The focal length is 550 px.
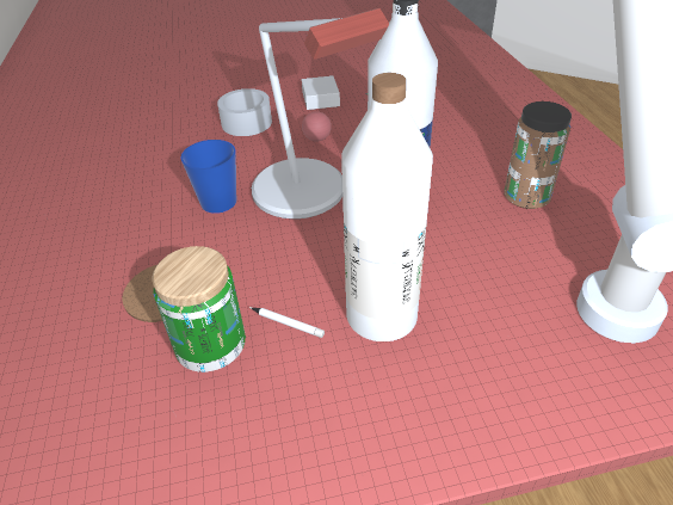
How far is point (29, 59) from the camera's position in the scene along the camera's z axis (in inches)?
51.25

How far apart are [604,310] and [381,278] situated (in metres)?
0.266

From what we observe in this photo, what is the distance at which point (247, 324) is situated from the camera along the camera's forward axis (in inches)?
26.75

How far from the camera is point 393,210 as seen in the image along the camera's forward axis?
0.517m

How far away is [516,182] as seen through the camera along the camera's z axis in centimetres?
80.1

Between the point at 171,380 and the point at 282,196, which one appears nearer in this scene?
the point at 171,380

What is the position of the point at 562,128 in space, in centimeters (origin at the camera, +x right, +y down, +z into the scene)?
(30.3, -16.6, 72.8)

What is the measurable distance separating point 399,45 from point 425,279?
0.975ft

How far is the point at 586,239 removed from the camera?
77.1cm

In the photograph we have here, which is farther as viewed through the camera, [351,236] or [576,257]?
[576,257]

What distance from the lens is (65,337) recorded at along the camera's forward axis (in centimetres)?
67.3

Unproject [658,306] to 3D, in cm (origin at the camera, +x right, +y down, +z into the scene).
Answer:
(36.8, 6.1, 63.5)

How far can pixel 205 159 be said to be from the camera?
84.1cm

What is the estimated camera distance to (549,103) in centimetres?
75.9

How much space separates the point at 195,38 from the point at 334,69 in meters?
0.414

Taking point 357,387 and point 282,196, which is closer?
point 357,387

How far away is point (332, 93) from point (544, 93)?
427 millimetres
